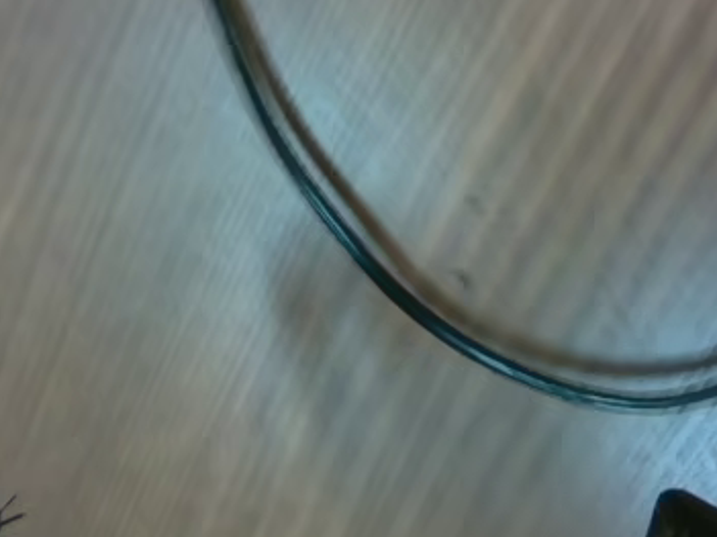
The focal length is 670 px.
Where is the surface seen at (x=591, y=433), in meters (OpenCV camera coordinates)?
(0.069, 0.050, 0.201)

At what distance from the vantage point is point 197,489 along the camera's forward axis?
0.217m

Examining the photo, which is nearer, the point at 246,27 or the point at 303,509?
the point at 246,27

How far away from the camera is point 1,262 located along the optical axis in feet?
0.699

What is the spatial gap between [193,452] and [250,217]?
0.081 m

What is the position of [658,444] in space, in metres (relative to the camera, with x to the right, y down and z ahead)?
(0.089, 0.052, 0.199)

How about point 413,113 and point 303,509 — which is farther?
point 303,509

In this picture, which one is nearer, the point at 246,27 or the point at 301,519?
the point at 246,27

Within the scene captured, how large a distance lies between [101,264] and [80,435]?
6.0cm

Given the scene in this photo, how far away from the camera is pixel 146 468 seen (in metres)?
0.218

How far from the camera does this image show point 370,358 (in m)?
0.204

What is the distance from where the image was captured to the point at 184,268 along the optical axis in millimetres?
206

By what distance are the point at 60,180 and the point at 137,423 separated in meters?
0.083

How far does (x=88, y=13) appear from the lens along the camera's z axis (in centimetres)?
19.8

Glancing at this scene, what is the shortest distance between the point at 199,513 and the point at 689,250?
173mm

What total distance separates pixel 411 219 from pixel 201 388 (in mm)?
87

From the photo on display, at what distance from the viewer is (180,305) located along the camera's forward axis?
0.684ft

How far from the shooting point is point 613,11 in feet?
0.600

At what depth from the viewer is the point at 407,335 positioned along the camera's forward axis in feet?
0.662

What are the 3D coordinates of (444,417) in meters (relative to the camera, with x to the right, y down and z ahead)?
(0.026, 0.046, 0.205)

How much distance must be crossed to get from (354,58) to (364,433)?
0.114 metres
